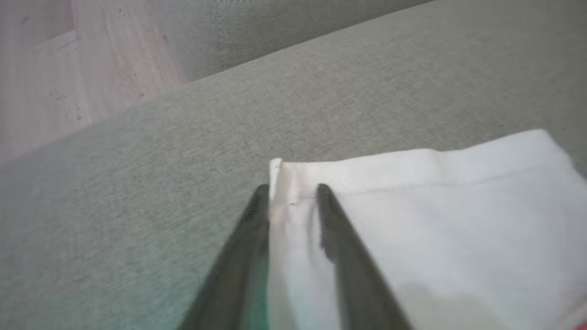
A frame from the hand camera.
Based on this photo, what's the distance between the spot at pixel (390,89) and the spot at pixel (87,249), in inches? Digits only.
6.1
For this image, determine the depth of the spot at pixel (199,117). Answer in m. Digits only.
0.112
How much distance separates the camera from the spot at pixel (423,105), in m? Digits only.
0.111
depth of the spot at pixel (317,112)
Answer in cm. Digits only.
11.1
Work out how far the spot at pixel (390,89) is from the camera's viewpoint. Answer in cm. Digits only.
11.5
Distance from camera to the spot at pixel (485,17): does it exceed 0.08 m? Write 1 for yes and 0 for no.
1
